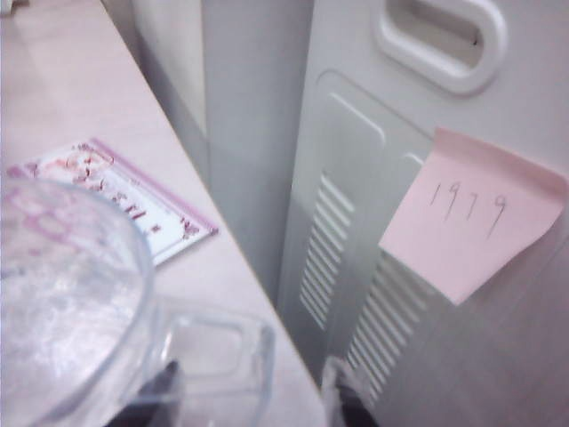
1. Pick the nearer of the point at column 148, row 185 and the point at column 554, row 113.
the point at column 554, row 113
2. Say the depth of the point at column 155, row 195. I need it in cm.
approx. 25.1 centimetres
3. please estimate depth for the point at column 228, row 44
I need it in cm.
approx. 29.8 centimetres
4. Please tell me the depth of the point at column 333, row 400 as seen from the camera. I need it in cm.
approx. 9.3 centimetres
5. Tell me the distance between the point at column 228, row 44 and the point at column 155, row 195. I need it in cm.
approx. 12.9 centimetres
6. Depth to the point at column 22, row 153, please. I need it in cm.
approx. 27.0 centimetres
